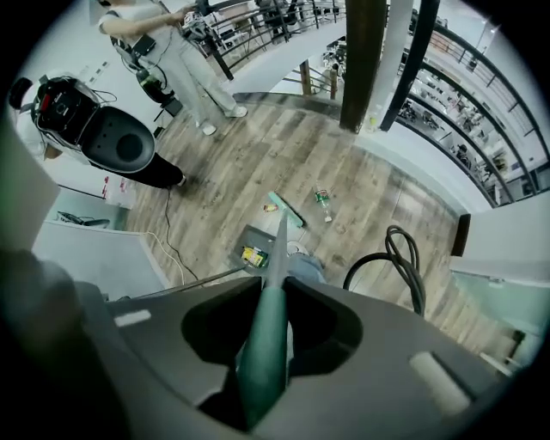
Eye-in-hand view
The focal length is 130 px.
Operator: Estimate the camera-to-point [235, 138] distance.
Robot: 96.6 cm
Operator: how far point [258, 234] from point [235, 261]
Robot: 24.2 cm
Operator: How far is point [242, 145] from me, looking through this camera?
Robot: 93.2 cm
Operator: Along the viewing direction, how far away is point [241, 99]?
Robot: 107.2 cm
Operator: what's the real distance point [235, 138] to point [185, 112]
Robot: 143.0 cm
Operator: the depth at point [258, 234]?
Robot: 77.8 cm
